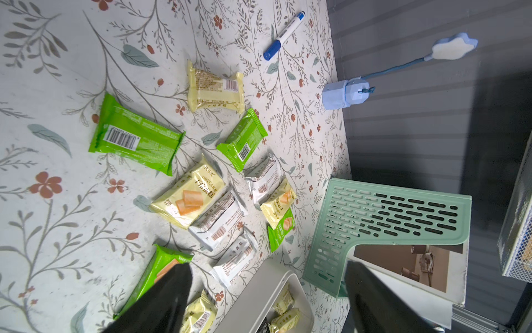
**Question:** A sideways reach starts at the green packet at <130, 136> and ends at the white packet at <241, 252>. Which image direction is that, right or left?
**Answer:** right

**Question:** If a sheet slid horizontally across the camera's lens and covered the green packet at <130, 136> before the white packet at <241, 252>, which side did it come in from, left or right?
**Answer:** left

